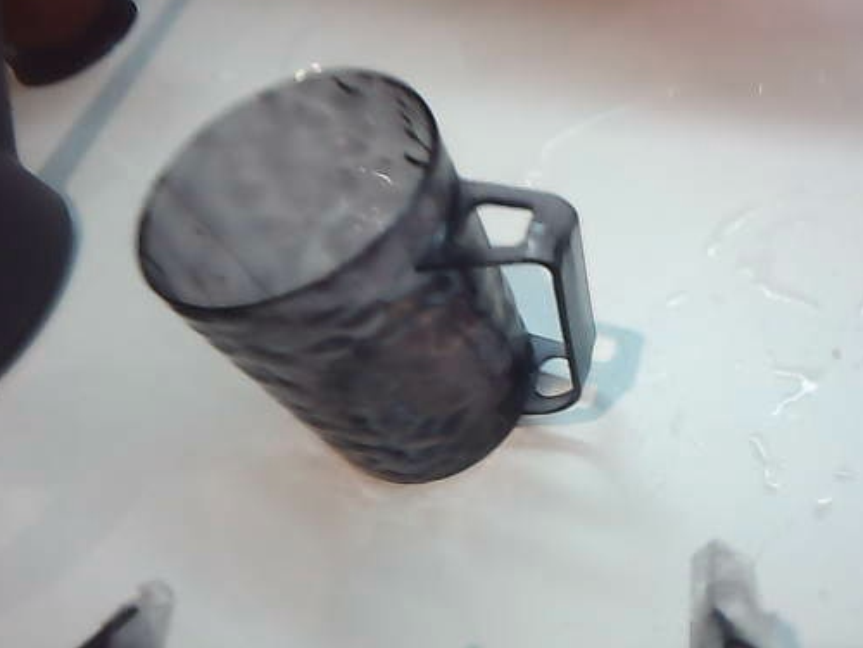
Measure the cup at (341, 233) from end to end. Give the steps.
Physical span ≈ 12.2 cm
Edge pixels: (210, 123), (551, 410)
Apparent span = √((551 - 210)² + (410 - 123)²) = 446 px
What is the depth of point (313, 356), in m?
0.17
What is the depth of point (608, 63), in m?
0.33
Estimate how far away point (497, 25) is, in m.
0.36
